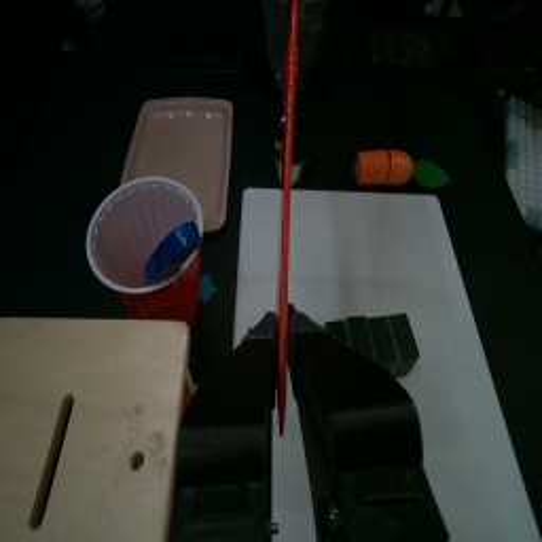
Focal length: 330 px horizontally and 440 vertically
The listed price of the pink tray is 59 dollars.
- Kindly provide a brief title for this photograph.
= Robotic Gripper Above a Dark Tabletop
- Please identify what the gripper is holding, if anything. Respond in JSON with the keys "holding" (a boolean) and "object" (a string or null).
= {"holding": true, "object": "thin red stick"}
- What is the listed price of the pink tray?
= 59 dollars
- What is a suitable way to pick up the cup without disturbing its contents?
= Grip its sides, keeping it upright
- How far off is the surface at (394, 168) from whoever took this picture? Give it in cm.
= 45.7
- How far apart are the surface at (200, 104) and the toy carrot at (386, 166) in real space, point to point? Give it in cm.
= 31.2
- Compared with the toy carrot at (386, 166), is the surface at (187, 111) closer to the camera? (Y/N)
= N
